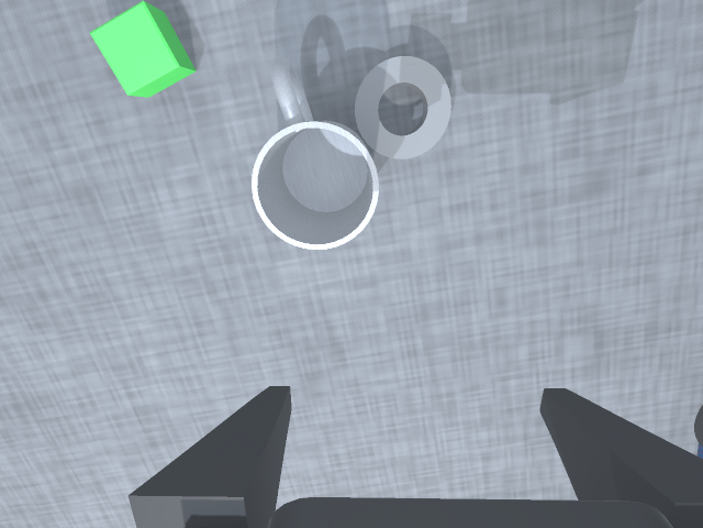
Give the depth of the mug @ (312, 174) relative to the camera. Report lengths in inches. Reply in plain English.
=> The range from the camera to the mug @ (312, 174) is 11.4 inches.
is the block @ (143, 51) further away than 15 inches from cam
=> No
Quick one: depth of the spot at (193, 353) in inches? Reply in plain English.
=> The range from the camera to the spot at (193, 353) is 13.6 inches.
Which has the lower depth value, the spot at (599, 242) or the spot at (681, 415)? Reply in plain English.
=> In the depth comparison of the spot at (599, 242) and the spot at (681, 415), the closer one is the spot at (599, 242).
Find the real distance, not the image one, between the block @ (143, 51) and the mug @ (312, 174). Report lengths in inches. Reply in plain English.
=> The block @ (143, 51) and the mug @ (312, 174) sit about 4.9 inches from each other.
